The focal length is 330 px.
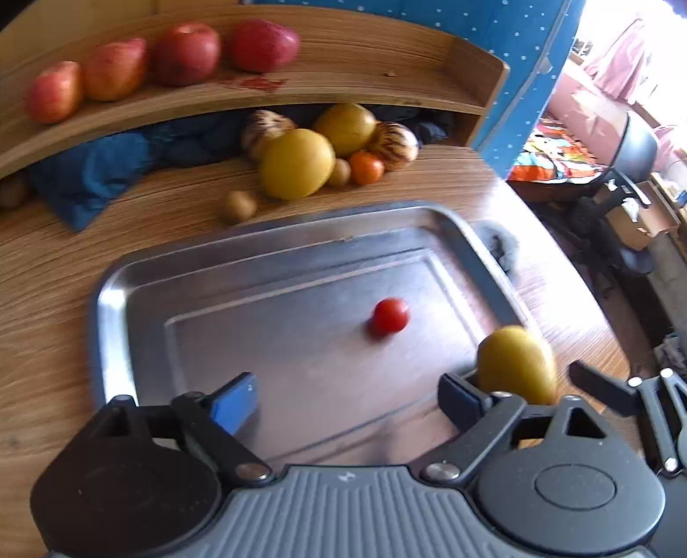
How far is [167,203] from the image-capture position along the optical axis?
0.24 metres

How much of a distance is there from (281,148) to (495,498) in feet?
0.81

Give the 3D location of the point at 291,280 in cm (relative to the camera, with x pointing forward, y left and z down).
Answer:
(22.2, 3.6, 0.1)

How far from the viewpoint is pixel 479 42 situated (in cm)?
34.8

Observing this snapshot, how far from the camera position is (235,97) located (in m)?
0.24

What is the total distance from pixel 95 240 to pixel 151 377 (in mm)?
131

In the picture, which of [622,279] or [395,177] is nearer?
[395,177]

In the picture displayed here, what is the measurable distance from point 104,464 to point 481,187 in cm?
39.8

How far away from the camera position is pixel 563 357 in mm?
234

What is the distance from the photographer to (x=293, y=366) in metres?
0.19

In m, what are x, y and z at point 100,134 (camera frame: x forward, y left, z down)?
(0.195, 0.203, -0.125)

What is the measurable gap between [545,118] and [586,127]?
32.5cm

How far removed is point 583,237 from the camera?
1365 millimetres

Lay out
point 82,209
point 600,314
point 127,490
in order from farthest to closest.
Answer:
1. point 600,314
2. point 82,209
3. point 127,490

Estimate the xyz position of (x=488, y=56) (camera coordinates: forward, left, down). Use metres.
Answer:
(0.310, -0.181, -0.287)

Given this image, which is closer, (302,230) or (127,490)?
(127,490)

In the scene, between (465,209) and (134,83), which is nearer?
(134,83)

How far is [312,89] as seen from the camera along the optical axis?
266 mm

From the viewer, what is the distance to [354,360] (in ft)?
0.65

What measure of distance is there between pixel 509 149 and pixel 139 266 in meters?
0.58

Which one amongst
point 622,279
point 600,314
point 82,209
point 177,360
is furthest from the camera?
point 622,279

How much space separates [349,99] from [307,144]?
91mm

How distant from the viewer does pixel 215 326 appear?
0.627 feet
